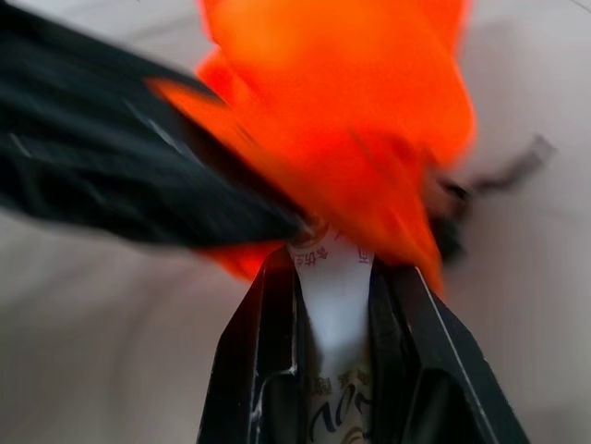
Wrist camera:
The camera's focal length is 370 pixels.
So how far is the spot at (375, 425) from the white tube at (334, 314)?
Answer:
The white tube at (334, 314) lies at a distance from the spot at (375, 425) of about 2.0 cm.
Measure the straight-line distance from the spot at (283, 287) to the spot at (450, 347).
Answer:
From the spot at (283, 287) to the spot at (450, 347) it is 3.0 cm.
